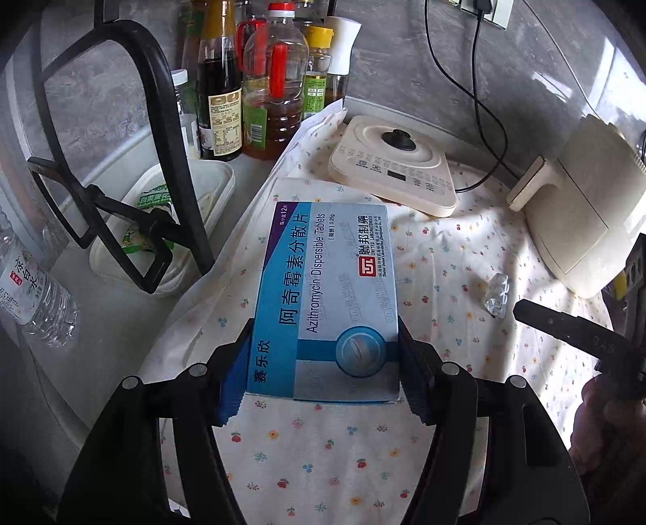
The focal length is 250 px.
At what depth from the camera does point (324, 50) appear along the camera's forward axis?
0.854 ft

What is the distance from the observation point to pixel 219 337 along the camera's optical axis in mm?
166

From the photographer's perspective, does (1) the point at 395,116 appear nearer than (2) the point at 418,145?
No

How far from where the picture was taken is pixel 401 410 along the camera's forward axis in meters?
0.157

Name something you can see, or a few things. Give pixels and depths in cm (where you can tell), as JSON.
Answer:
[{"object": "flowered cloth", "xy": [444, 283], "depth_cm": 23.3}, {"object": "black wire rack", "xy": [120, 161]}, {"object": "water bottle", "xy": [32, 290]}, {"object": "cream appliance", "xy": [585, 210]}, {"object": "white plastic tub", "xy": [219, 180], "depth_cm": 26.0}]

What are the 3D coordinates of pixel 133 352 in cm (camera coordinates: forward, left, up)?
(14.8, 15.4, -7.7)

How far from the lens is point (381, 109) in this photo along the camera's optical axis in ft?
1.307

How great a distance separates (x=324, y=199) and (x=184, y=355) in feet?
0.665

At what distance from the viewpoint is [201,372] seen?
2.72 inches

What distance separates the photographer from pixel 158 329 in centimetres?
16.3

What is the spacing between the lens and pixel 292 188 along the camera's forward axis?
0.254m

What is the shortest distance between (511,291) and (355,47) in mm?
452

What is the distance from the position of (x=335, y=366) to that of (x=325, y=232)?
0.067m

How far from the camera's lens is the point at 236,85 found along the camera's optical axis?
235 mm

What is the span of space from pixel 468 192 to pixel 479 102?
16.7 cm

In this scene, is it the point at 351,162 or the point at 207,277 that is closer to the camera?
the point at 207,277

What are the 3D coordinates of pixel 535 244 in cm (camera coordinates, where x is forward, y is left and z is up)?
(29.5, -35.0, 2.3)
